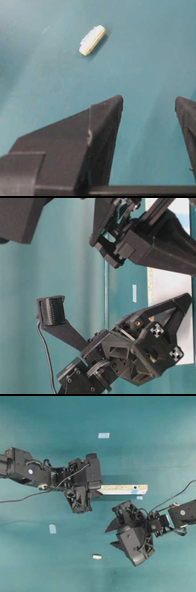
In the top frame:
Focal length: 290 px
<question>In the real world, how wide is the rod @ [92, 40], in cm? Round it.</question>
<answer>1 cm</answer>
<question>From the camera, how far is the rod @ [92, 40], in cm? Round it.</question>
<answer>21 cm</answer>
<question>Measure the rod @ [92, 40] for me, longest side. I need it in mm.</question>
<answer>26 mm</answer>
